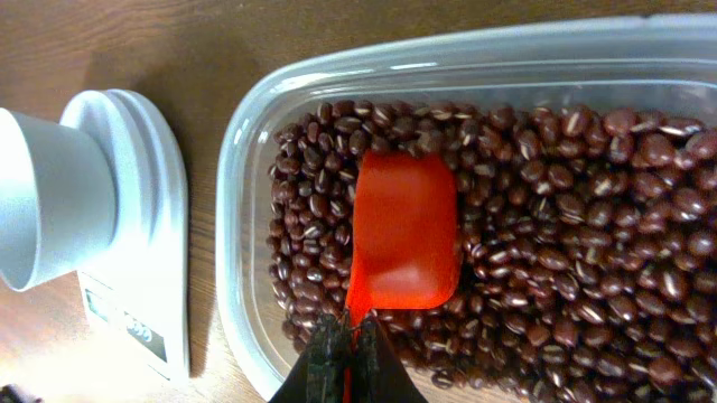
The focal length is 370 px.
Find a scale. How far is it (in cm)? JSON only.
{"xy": [132, 278], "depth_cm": 27.8}
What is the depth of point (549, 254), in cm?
10.2
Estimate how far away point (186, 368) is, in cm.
27.9
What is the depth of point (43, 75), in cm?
41.1
